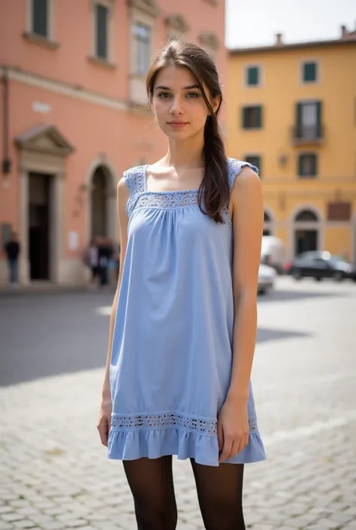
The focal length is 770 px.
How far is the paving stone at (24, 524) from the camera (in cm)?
389.8
